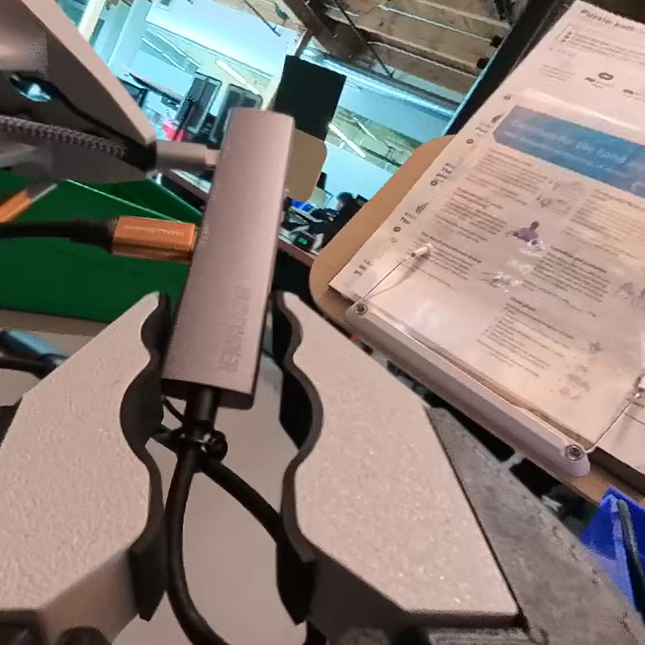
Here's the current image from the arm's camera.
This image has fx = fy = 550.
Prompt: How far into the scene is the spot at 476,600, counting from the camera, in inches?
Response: around 2.6 inches

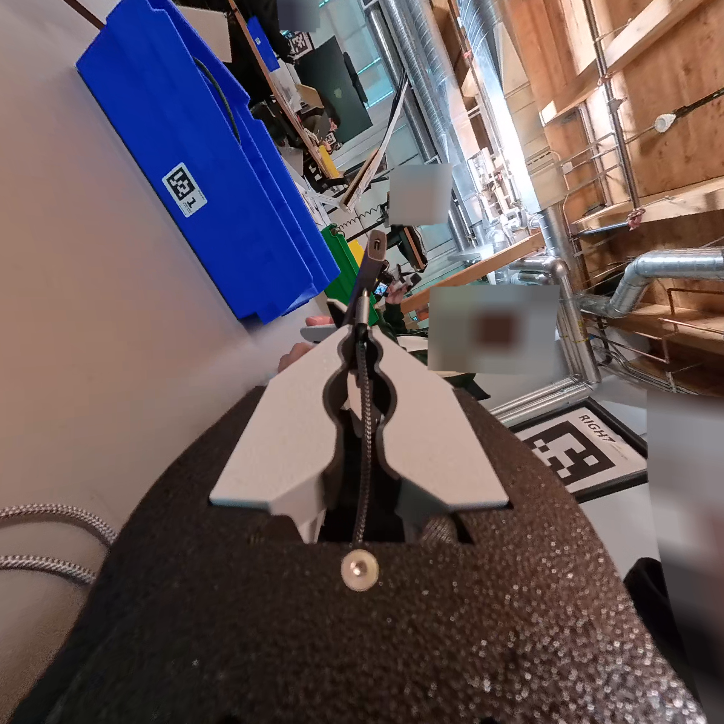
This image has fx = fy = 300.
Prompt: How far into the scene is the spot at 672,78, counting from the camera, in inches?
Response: around 91.4 inches

